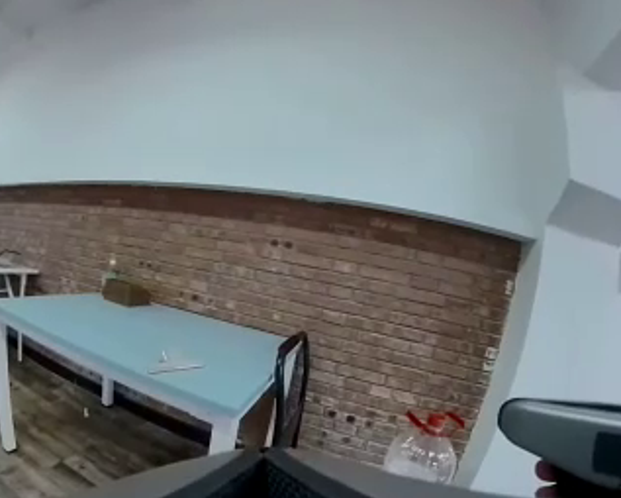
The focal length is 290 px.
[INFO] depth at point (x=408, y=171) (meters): 1.24
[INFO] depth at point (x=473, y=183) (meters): 1.19
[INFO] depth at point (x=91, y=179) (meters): 1.50
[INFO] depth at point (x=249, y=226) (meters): 1.45
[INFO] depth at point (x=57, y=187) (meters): 1.73
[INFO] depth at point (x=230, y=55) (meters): 1.43
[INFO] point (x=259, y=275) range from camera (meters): 1.41
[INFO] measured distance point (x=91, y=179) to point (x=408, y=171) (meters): 1.73
